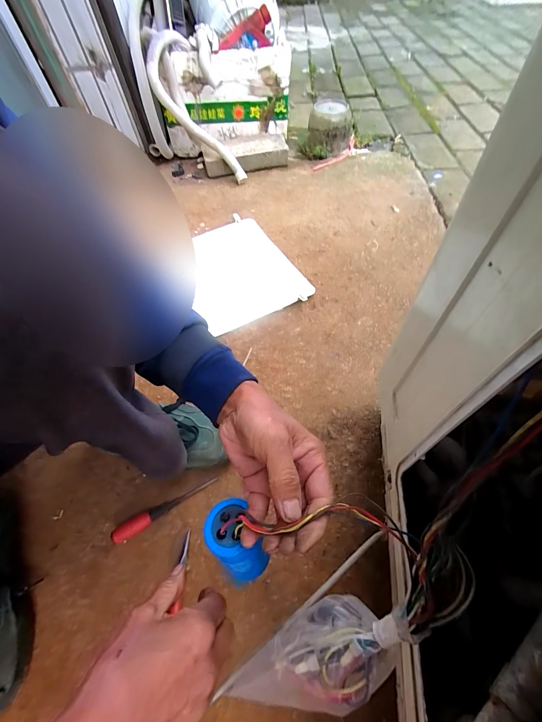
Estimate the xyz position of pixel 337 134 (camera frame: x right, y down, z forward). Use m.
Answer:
(0.257, -0.877, 1.169)

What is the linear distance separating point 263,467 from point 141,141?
1.40 meters

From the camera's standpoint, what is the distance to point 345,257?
0.82 metres

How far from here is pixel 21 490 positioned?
52.1 cm

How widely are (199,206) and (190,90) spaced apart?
38.7 cm

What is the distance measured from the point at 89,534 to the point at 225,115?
1.33 m

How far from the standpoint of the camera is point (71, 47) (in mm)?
969

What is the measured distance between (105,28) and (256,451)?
1.42 metres

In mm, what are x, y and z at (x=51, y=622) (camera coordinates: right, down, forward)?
(-301, 358, 414)

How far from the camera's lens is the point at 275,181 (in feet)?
3.59

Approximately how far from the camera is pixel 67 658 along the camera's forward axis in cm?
39.2

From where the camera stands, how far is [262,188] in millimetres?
1073

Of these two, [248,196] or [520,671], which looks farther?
[248,196]

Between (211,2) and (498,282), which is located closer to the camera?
(498,282)

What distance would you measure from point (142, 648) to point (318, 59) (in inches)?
110.12

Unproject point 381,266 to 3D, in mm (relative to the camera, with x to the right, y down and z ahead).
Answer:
(294, -252, 808)

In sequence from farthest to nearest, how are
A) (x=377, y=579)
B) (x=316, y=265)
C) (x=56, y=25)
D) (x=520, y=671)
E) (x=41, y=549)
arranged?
1. (x=56, y=25)
2. (x=316, y=265)
3. (x=41, y=549)
4. (x=377, y=579)
5. (x=520, y=671)

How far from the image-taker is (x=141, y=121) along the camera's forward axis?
3.691ft

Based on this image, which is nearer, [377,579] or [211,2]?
[377,579]

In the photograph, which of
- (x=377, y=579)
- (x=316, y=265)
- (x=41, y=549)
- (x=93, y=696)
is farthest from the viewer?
(x=316, y=265)

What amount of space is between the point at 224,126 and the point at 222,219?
433 mm

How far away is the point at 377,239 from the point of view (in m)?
0.88

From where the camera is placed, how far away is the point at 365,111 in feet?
5.01
